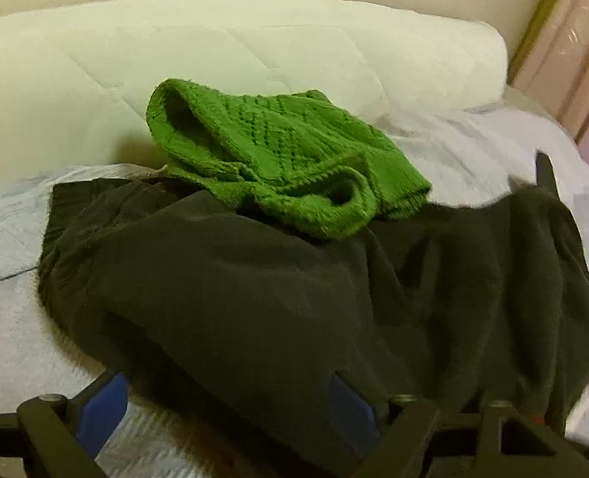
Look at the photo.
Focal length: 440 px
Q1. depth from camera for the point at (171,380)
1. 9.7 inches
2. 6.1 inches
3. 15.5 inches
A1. 1. 9.7 inches

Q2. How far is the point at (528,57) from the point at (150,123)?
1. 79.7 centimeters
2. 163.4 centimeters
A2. 2. 163.4 centimeters

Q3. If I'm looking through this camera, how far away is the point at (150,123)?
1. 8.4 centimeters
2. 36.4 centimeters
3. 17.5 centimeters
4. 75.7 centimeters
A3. 2. 36.4 centimeters

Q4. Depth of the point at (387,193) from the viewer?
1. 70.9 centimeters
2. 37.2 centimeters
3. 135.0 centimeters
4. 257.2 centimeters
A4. 2. 37.2 centimeters

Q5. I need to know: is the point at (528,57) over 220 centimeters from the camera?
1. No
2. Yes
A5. 1. No

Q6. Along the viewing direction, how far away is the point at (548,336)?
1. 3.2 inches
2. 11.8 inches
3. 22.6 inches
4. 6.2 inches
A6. 2. 11.8 inches

